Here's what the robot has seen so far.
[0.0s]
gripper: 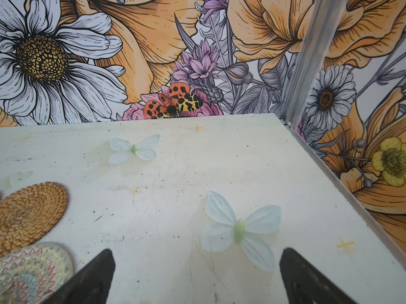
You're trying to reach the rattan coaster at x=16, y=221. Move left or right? My answer: left.
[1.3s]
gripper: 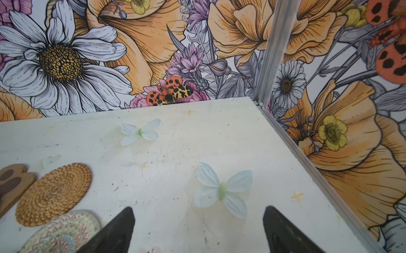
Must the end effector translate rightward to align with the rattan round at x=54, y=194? No
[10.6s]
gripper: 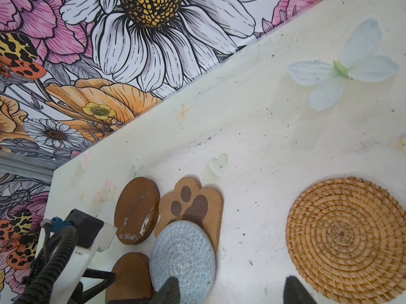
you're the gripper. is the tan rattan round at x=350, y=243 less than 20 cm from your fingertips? Yes
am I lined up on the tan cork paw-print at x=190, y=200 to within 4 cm No
